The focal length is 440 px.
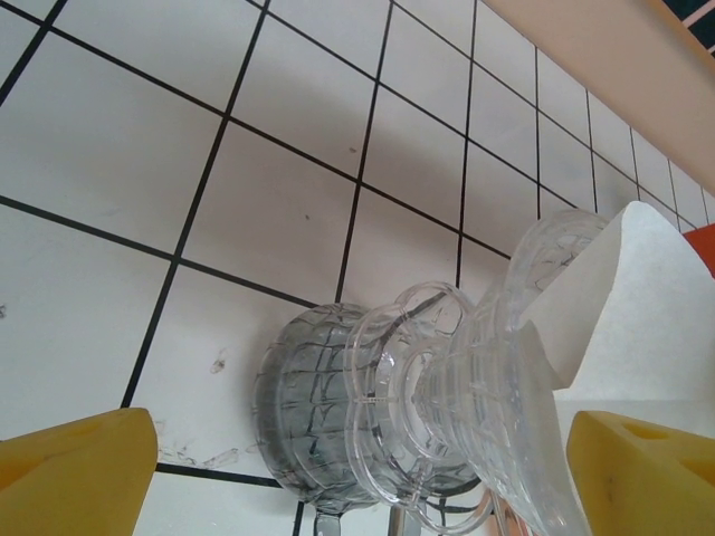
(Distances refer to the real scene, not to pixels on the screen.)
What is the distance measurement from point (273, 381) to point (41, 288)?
0.375 feet

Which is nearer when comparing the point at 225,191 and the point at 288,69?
the point at 225,191

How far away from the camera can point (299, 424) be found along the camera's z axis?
21.0cm

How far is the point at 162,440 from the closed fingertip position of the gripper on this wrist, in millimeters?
155

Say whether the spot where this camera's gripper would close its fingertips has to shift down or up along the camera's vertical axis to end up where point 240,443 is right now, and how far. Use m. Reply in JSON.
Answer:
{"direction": "down", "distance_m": 0.055}

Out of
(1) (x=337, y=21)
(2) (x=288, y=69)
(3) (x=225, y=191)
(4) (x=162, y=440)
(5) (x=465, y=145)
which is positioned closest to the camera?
(4) (x=162, y=440)

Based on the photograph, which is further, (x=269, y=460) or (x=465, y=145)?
(x=465, y=145)

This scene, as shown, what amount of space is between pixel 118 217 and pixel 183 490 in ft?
0.46

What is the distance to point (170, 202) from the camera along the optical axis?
9.52 inches

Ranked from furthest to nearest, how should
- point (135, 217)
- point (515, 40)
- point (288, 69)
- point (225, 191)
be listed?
point (515, 40) → point (288, 69) → point (225, 191) → point (135, 217)

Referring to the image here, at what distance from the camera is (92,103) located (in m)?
0.23

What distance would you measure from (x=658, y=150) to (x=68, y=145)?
73.4cm

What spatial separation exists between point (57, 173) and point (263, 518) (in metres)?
0.20

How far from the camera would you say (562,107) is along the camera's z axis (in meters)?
0.52

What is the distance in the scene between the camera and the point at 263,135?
28.6 cm

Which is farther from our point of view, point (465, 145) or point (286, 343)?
point (465, 145)

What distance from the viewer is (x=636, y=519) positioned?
7.3 centimetres

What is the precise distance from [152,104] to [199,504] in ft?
0.71

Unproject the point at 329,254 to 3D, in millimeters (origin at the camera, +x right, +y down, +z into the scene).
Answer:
(-17, -11, 288)

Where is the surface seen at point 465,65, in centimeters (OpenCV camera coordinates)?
(10.8, -20.2, 43.3)

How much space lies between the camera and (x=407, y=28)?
39.9 centimetres

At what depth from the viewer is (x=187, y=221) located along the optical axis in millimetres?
244

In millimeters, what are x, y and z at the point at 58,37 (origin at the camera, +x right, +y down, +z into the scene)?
(-158, -125, 234)

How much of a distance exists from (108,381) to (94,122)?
0.443 ft

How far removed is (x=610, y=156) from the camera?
1.806 ft

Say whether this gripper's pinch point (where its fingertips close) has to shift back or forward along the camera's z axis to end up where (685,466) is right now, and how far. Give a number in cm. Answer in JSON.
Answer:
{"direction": "back", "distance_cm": 2.5}

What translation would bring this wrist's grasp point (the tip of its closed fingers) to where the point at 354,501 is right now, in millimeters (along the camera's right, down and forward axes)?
(-2, 80, 124)
